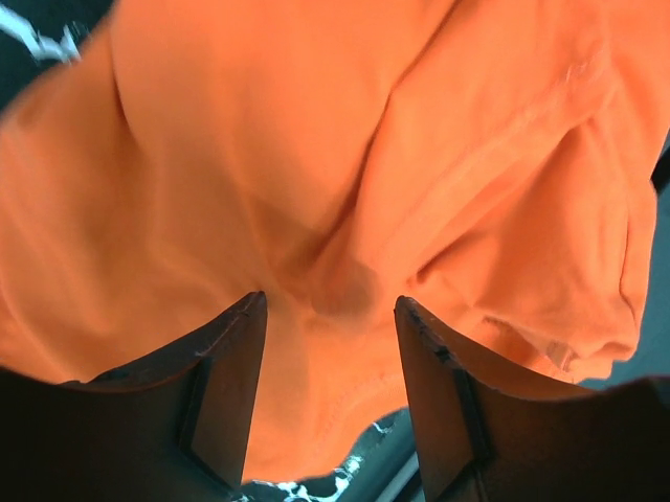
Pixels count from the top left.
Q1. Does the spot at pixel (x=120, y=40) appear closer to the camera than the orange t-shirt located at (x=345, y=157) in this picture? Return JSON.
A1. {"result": true}

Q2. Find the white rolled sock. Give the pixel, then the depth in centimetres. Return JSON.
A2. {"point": null, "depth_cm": null}

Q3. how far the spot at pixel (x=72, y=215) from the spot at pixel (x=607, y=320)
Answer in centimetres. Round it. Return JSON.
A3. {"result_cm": 19}

